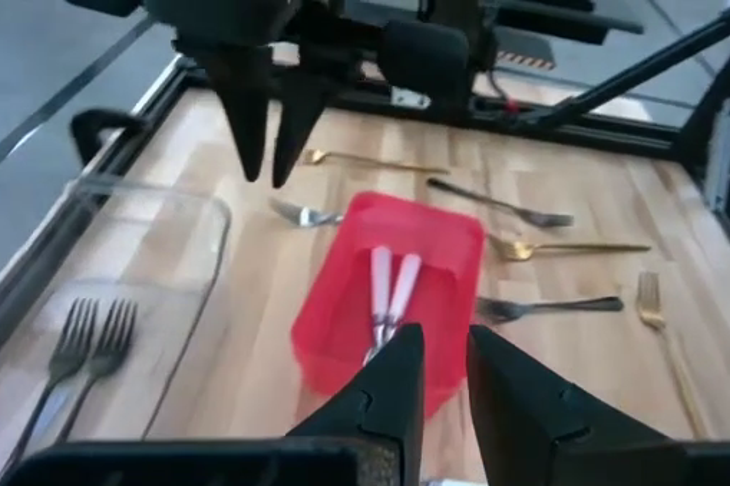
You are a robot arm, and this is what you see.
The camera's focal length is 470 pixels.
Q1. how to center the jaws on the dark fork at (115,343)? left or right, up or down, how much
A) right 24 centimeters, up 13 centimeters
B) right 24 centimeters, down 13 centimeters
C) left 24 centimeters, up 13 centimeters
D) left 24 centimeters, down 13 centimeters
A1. D

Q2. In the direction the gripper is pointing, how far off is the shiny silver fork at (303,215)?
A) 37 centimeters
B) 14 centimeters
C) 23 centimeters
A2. A

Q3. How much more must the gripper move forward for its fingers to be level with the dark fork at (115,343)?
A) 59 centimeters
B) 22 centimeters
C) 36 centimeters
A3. B

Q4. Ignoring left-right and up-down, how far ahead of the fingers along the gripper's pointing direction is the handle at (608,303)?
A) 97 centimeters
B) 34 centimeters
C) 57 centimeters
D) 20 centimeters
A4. B

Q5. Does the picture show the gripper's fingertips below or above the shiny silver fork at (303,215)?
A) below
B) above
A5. A

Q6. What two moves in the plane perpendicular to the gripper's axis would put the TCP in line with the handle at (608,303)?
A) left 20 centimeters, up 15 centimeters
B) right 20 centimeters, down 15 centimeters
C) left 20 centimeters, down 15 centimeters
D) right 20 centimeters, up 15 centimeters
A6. B

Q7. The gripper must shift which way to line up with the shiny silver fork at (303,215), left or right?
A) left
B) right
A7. A

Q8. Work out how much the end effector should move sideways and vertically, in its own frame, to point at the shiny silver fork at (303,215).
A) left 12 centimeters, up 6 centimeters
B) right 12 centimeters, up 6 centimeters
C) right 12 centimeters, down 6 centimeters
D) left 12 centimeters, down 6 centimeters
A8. D

